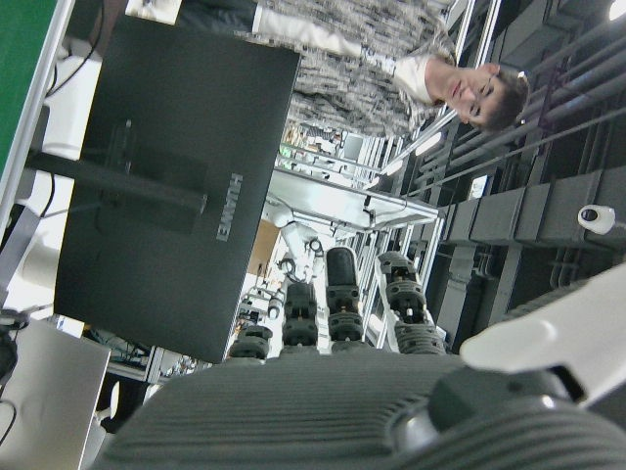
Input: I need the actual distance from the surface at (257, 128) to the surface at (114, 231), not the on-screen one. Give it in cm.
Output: Just about 29.1cm.
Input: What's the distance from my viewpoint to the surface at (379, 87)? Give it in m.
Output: It's 1.466m away.
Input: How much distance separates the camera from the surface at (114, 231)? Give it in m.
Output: I'd estimate 0.748m.
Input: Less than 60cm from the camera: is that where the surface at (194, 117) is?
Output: nope
